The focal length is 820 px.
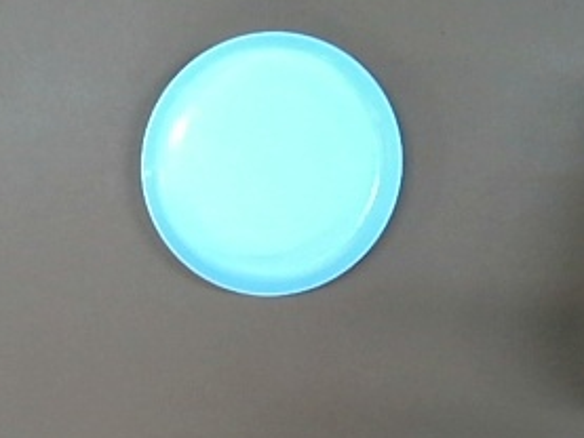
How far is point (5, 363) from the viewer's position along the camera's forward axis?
612mm

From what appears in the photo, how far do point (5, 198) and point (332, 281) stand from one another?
255 millimetres

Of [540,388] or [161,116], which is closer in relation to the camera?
[161,116]

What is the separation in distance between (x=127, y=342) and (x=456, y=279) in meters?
0.253

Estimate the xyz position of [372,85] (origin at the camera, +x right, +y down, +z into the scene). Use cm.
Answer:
(5.3, -9.1, 60.2)

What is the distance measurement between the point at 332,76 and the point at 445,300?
0.185 m

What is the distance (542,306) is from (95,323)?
1.105 feet

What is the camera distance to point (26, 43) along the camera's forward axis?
0.602 metres

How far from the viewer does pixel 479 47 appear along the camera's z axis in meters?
0.624

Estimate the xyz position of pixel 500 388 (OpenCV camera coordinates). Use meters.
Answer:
(0.158, 0.131, 0.638)

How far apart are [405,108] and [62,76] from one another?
9.89 inches

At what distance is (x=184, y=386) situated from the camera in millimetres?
622

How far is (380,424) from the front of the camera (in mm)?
633

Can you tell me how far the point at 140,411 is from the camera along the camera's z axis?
0.620 metres

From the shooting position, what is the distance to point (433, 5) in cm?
62.0

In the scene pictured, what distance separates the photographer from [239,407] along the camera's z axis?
625 millimetres

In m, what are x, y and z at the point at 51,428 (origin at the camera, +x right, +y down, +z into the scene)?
(-0.190, 0.165, 0.616)

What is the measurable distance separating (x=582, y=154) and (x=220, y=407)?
1.059 feet

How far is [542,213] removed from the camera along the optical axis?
0.633 metres
